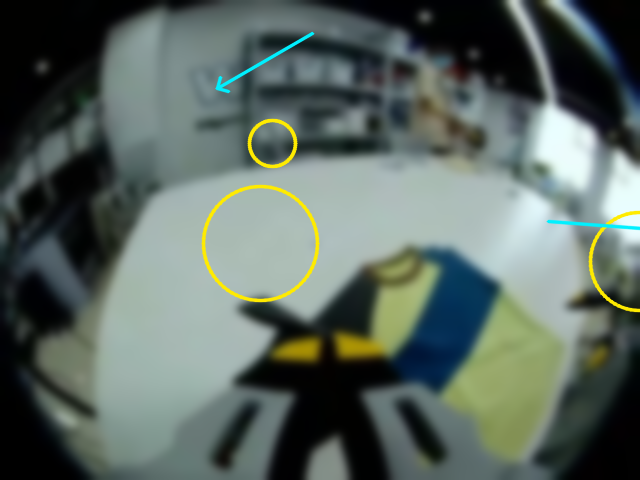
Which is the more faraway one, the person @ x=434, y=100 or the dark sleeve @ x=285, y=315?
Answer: The person.
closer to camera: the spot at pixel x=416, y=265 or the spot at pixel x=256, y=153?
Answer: The spot at pixel x=416, y=265.
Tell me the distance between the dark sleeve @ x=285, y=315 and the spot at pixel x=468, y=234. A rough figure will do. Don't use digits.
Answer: Fifty-four centimetres.
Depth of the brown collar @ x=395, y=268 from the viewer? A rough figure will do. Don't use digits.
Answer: Thirty-six centimetres.
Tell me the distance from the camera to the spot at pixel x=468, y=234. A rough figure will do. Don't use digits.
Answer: Forty-eight centimetres.
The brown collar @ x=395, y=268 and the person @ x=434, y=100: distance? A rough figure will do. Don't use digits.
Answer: One hundred fifty-five centimetres.
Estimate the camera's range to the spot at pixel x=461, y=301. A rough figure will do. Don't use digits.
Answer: Thirty centimetres.
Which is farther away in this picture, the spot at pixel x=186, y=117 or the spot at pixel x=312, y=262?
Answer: The spot at pixel x=186, y=117.
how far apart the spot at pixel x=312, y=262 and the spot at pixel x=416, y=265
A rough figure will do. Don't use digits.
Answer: Twenty centimetres.
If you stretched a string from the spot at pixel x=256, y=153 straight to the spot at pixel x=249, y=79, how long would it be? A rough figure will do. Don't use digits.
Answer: Ninety-six centimetres.
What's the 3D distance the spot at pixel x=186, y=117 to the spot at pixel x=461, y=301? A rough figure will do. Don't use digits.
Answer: Two hundred sixty-one centimetres.
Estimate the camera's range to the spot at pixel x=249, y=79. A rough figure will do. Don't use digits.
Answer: One hundred seventy-two centimetres.
